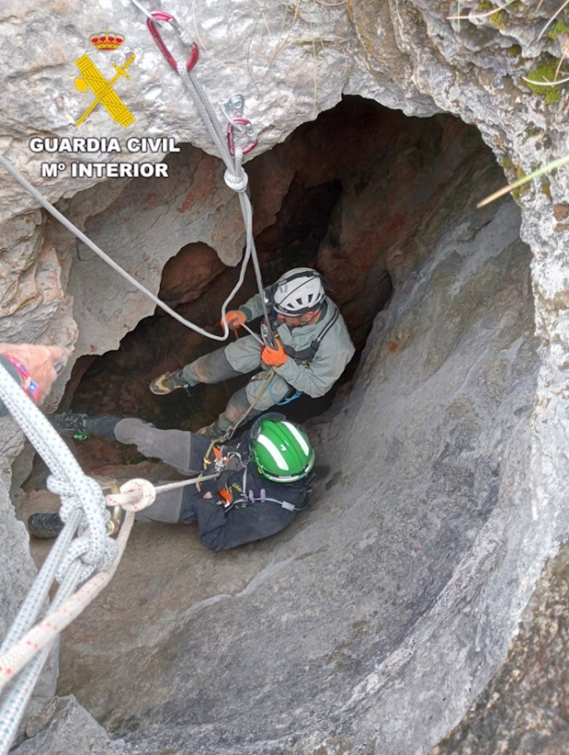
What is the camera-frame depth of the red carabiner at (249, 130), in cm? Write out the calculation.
Opposite edges: (243, 117), (243, 156)
Real size across the line of sight ~ 20.5 cm
Apparent size = 156 - 117 = 39 px
Focal length ~ 570 px
Depth = focal length * real size / apparent size = 570 * 20.5 / 39 = 299.6 cm
